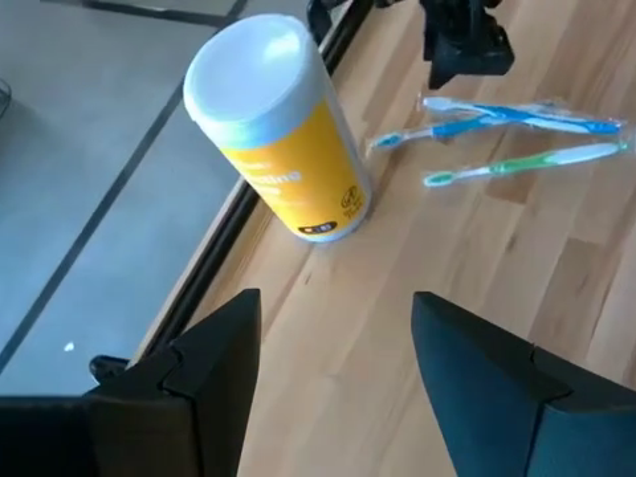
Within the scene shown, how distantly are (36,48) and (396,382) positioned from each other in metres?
3.340

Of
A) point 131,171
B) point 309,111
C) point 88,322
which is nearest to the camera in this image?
point 309,111

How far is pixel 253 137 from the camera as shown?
1.006ft

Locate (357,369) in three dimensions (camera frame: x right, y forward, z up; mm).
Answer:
(37, 414, -126)

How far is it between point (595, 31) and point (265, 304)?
1.517 feet

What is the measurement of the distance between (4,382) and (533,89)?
219.3cm

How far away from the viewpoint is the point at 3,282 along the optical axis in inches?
79.26

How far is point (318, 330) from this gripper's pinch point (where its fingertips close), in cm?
33.9

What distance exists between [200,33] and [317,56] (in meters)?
2.206

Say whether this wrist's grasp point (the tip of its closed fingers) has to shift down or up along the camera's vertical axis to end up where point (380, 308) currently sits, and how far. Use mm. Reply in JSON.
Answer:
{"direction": "down", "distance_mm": 49}

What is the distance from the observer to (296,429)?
40.8 cm

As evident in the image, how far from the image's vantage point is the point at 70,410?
0.034 metres

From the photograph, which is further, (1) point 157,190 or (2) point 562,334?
(1) point 157,190

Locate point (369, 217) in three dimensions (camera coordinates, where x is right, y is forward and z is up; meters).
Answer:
(0.055, 0.472, 0.022)

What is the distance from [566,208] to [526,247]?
5.2 centimetres

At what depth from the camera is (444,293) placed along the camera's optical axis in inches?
16.40

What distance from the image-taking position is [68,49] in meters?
2.603

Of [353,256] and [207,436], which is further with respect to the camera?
[353,256]

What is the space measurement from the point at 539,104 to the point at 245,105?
32.8 centimetres

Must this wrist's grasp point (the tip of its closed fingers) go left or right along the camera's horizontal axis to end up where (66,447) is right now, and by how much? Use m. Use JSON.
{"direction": "left", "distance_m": 0.026}

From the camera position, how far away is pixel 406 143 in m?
0.493

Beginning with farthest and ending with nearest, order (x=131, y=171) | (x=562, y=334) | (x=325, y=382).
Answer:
(x=131, y=171), (x=325, y=382), (x=562, y=334)

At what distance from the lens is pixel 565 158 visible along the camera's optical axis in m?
0.425

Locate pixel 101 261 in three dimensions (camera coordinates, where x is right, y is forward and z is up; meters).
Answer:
(-0.968, 1.861, -0.104)

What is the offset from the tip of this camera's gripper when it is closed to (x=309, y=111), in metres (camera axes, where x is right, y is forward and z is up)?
(-0.011, 0.201, 0.111)

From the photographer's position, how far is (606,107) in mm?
436

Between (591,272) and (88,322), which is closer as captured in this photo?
(591,272)
